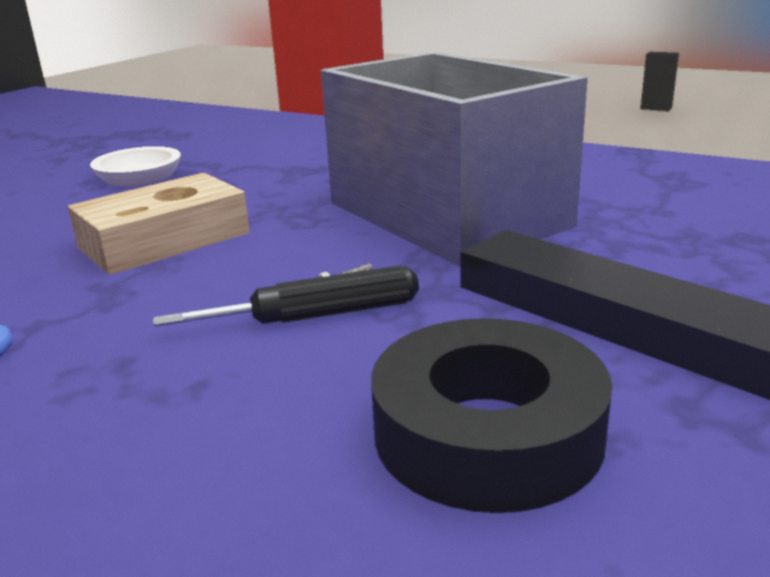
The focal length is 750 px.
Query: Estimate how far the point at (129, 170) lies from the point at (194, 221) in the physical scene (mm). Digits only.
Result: 110
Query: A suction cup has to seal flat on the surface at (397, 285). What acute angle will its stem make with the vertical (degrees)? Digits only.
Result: 68
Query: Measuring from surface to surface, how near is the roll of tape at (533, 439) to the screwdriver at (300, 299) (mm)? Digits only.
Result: 46
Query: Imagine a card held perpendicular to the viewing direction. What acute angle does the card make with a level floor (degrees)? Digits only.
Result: 64
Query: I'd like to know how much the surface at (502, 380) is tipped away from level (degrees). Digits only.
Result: 90
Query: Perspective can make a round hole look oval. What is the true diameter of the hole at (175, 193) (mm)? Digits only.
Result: 21
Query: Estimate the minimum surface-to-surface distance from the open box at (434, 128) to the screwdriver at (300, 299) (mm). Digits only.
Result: 31
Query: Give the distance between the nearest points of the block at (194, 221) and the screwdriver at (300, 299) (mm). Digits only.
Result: 66
